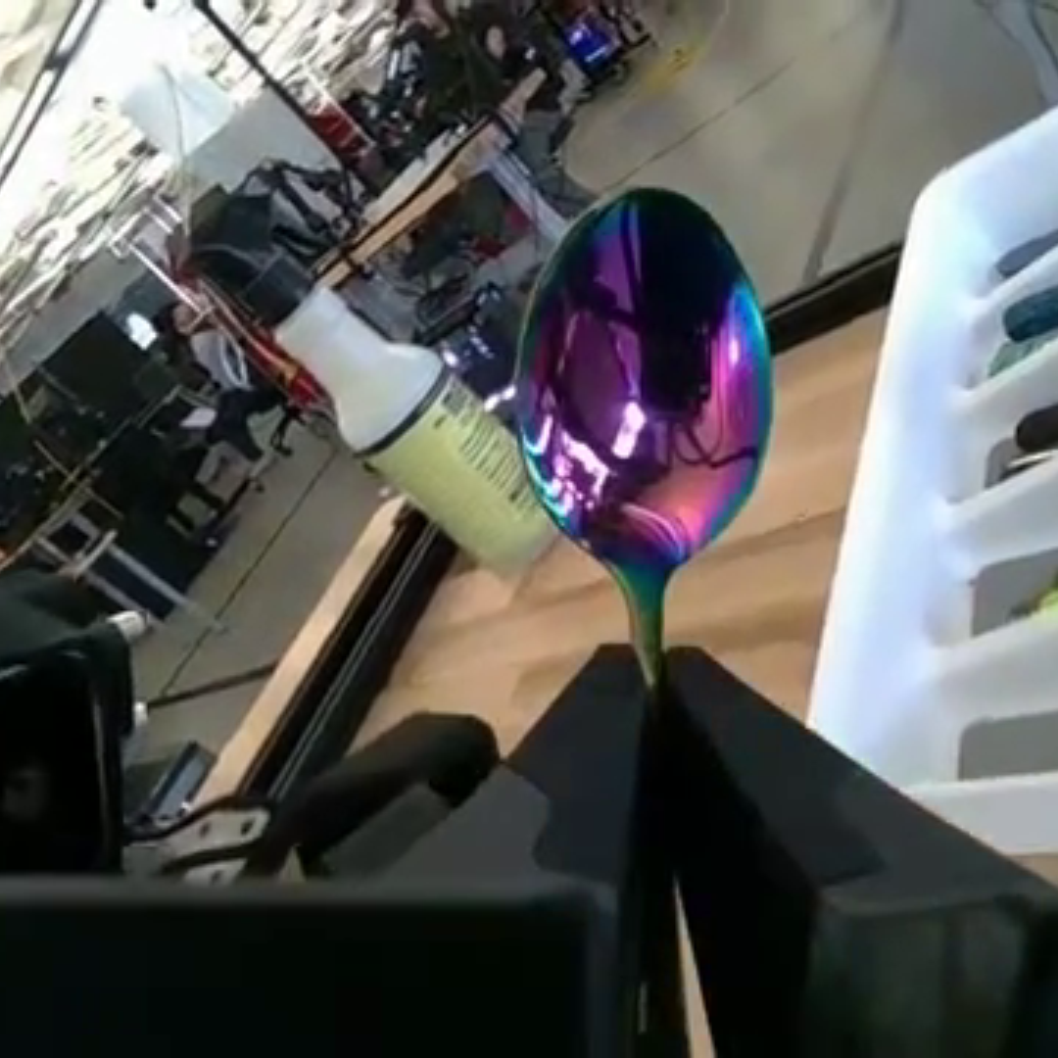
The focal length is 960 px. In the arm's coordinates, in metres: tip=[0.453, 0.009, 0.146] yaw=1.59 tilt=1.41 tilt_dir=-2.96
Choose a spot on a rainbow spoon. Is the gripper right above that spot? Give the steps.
Rainbow spoon: at (642, 383)
Spot straight below the gripper: right of the image
Gap right in the image ≈ 0.019 m (as if seen from straight overhead; perspective puts the point's pixel left of the landing spot)
Gap up in the image ≈ 0.016 m
Image right, in the arm's axes = (cos(yaw), sin(yaw)) = (cos(1.59), sin(1.59)) = (-0.019, 1.000)
Image up, in the arm's axes = (-sin(yaw), cos(yaw)) = (-1.000, -0.019)
Move = gap right × image right + gap up × image up = 0.019 × (-0.019, 1.000) + 0.016 × (-1.000, -0.019) = (-0.016, 0.019) m
New position = tip + move = (0.453, 0.009) + (-0.016, 0.019) = (0.437, 0.028) m
Distance to move = √((-0.016)² + 0.019²) = 0.025 m
Lined up (within 0.02 m)? 0.025 ≥ 0.02, so no
